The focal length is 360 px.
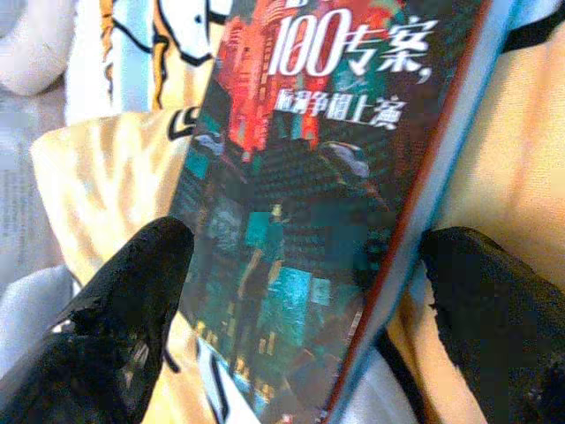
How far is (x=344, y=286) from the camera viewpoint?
0.101 meters

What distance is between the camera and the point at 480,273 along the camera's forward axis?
0.077 metres

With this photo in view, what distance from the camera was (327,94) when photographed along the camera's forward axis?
112mm

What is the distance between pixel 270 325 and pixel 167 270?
53 millimetres

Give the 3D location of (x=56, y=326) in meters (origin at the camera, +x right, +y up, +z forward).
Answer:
(-0.036, -0.019, 0.058)

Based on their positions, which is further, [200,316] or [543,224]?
[200,316]

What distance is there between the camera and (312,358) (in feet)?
0.345

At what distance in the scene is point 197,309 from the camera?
0.535 ft

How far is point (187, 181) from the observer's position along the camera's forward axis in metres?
0.187

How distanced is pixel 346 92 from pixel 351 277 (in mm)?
54

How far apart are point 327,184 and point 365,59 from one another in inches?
1.46

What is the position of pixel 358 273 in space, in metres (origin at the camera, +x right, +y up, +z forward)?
(0.021, -0.017, 0.098)

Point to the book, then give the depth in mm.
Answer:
[300, 222], 117 mm

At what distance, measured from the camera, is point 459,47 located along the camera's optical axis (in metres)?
0.082

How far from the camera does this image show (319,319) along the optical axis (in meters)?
0.106

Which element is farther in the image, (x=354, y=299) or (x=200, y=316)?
(x=200, y=316)

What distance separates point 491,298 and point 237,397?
11.0 cm
